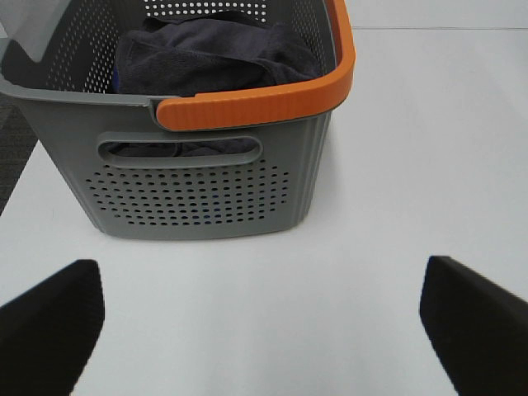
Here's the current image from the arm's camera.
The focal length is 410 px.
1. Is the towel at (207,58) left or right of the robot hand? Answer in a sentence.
The towel at (207,58) lies to the gripper's left.
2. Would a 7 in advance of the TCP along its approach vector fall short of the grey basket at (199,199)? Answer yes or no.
yes
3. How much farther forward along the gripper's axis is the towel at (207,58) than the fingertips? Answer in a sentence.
Projected onto the approach axis, the distance from the fingertips to the towel at (207,58) comes to 12.3 in.
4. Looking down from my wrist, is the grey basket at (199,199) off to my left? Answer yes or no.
yes
